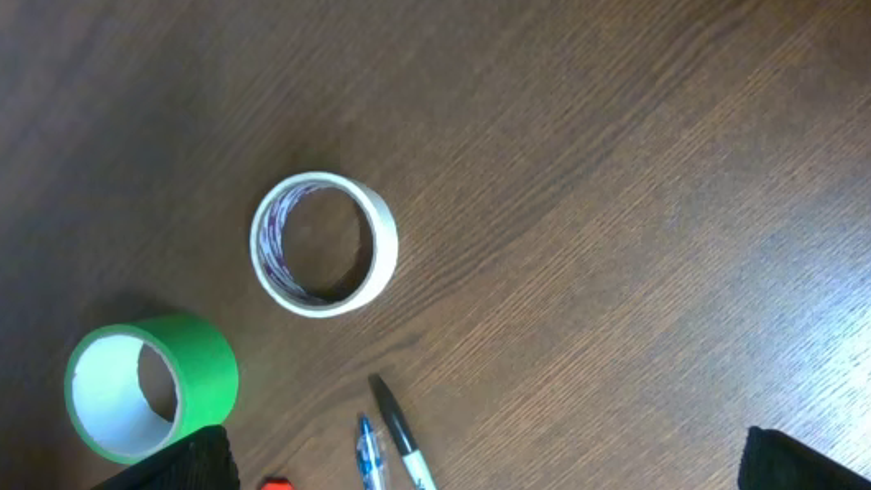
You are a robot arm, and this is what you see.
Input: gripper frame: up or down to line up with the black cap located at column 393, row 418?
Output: down
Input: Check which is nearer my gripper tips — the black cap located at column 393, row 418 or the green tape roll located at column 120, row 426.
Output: the black cap
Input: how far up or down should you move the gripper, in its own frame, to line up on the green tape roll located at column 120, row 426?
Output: down 18.0 cm
